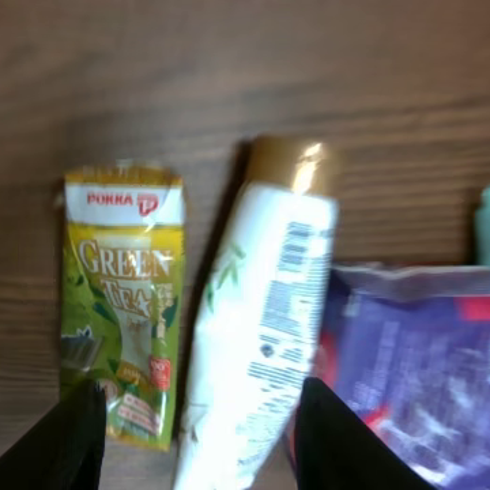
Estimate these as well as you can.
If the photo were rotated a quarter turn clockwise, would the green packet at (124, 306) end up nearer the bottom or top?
Top
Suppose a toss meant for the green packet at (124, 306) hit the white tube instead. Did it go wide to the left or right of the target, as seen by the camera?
Right
